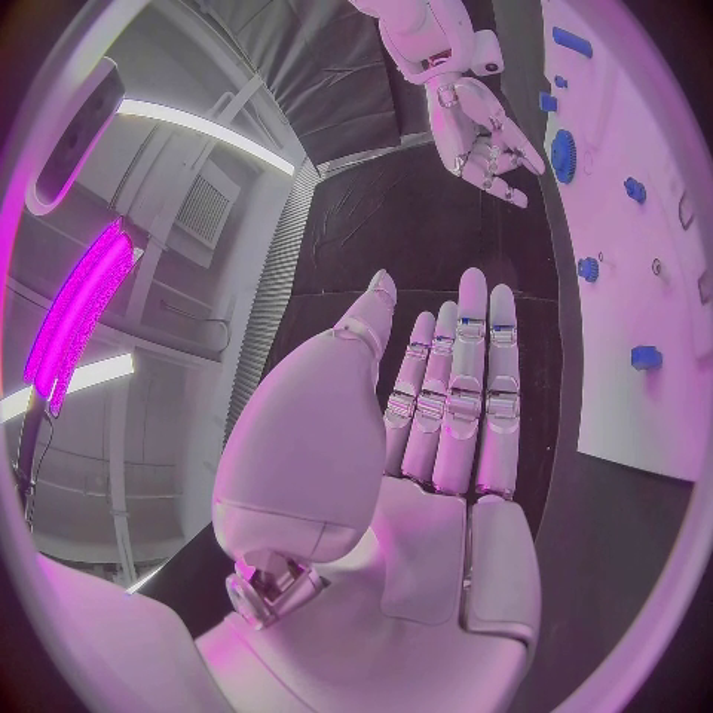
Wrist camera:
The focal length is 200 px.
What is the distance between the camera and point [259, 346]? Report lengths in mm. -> Looks like 1296 millimeters.
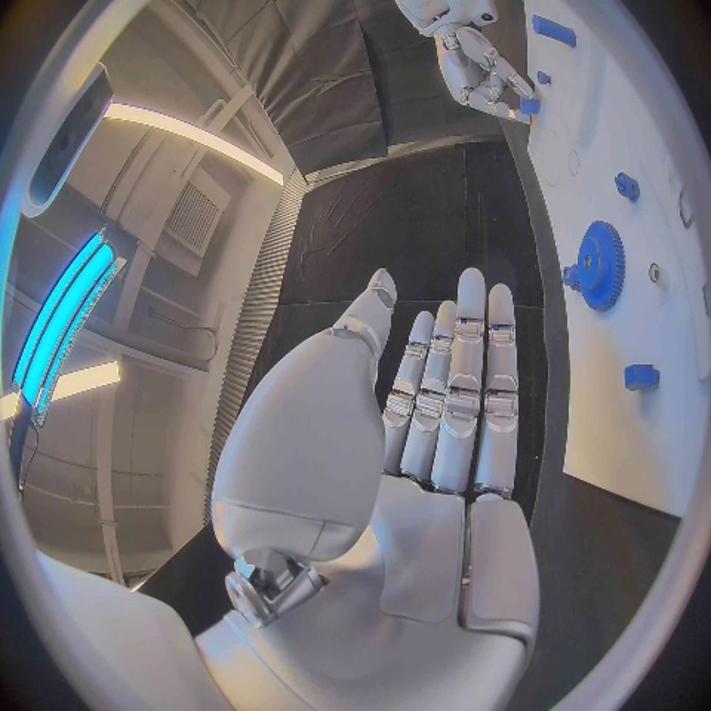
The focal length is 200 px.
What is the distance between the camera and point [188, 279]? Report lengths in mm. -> Looks like 1483 millimeters.
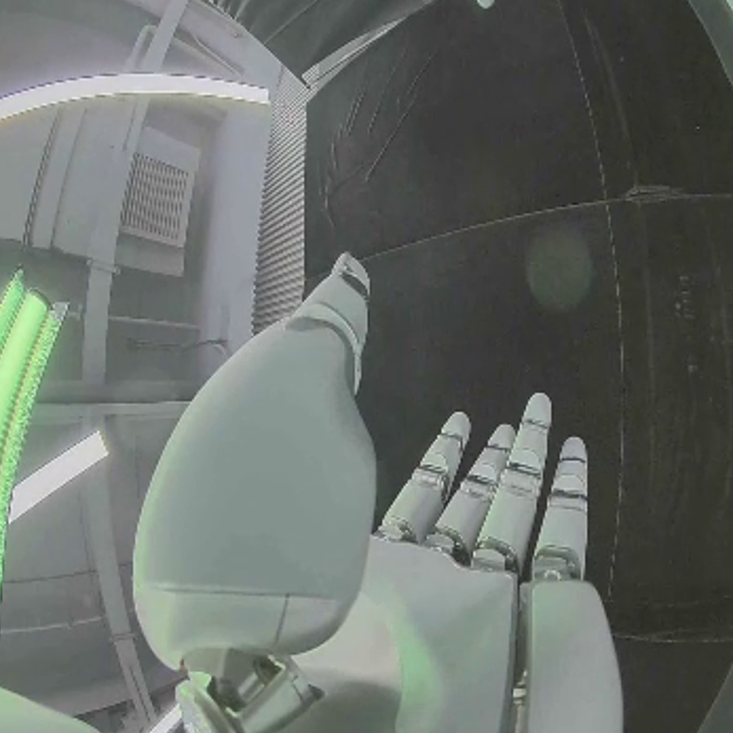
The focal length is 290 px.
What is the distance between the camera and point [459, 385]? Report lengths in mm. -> Looks like 719 millimeters.
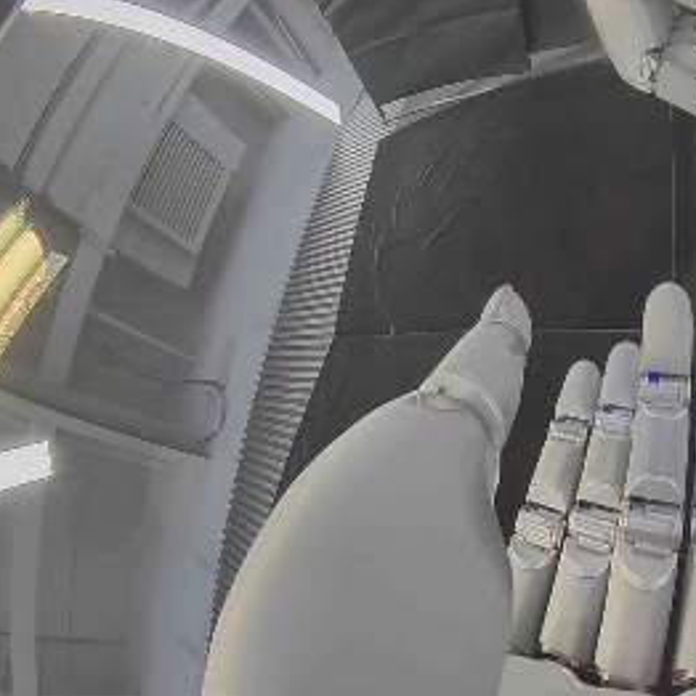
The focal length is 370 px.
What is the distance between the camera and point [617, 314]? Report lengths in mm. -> Looks like 617 millimeters.
